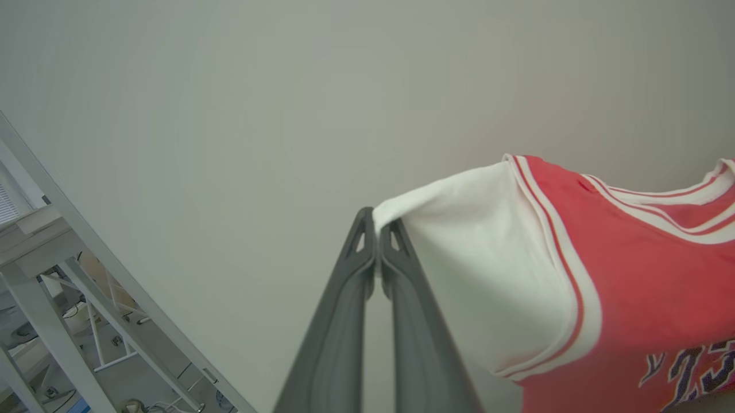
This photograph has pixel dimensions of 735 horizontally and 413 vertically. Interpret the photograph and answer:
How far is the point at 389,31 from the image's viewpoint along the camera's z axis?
289mm

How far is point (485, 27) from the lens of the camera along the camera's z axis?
29.2cm

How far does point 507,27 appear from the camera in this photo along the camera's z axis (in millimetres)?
294

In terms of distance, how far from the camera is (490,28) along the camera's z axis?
293 millimetres

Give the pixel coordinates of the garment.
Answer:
(632, 275)
